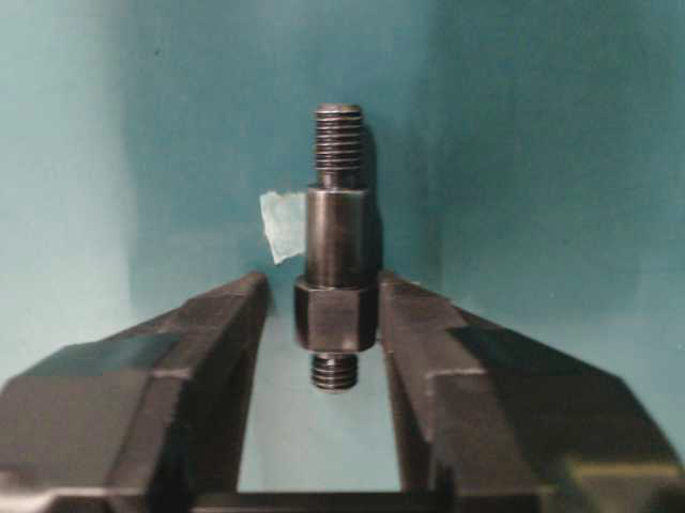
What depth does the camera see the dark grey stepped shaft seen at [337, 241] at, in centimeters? 16.7 cm.
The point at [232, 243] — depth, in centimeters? 16.2 cm.
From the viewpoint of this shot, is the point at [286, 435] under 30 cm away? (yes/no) Yes.
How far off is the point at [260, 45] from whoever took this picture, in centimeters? 14.8 cm.
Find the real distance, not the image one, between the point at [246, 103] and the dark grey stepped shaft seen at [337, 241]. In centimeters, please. 3.9 cm.
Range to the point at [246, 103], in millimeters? 152 mm.
